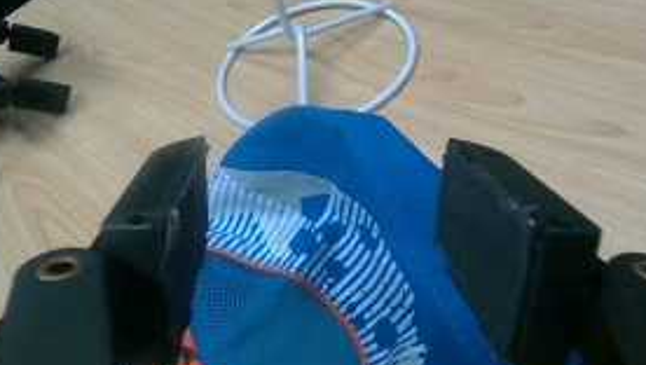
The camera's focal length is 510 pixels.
1. Tell me if the cap near 328,286 is beyond 6 inches from the camera. Answer in JSON.
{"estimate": true}
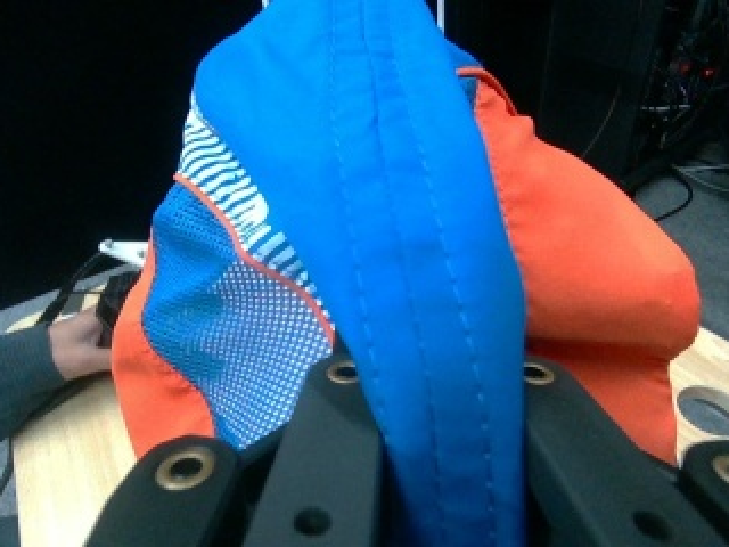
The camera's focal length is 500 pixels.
2. Tell me if the point at 623,37 is beyond 40 inches from the camera. Answer in JSON.
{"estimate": true}
